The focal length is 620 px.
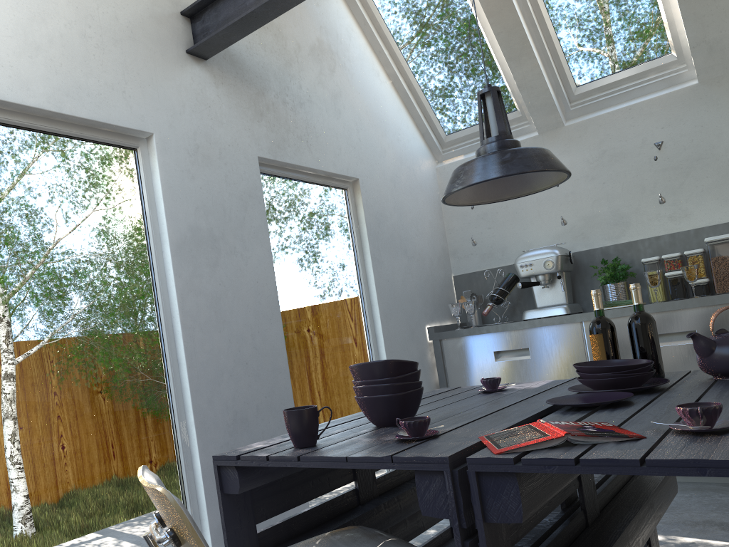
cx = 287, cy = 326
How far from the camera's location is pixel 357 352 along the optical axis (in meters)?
3.94

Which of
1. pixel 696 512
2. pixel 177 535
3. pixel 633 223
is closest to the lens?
pixel 177 535

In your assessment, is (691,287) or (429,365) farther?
(429,365)

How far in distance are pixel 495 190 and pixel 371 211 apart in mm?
1857

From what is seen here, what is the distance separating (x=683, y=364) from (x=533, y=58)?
2130mm

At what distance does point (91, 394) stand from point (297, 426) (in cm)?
112

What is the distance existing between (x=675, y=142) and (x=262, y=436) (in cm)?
323

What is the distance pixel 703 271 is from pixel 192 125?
10.3ft

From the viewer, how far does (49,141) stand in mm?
2525

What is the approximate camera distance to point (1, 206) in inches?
92.0

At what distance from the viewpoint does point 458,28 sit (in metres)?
4.27

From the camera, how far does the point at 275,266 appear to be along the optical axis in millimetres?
3456

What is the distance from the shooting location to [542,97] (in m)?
4.26

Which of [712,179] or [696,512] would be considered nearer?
[696,512]

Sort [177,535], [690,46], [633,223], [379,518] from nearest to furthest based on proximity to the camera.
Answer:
1. [177,535]
2. [379,518]
3. [690,46]
4. [633,223]

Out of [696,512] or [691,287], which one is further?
[691,287]

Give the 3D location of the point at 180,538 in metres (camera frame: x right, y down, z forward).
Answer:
(-0.25, 0.48, 1.40)

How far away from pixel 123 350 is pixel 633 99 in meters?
3.71

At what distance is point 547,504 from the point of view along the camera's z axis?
163cm

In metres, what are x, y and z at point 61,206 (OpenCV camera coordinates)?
(-0.91, -0.49, 2.53)

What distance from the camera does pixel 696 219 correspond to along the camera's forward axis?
3900mm

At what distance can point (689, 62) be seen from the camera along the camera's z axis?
152 inches

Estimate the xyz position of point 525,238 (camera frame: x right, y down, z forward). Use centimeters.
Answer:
(176, -65, 458)
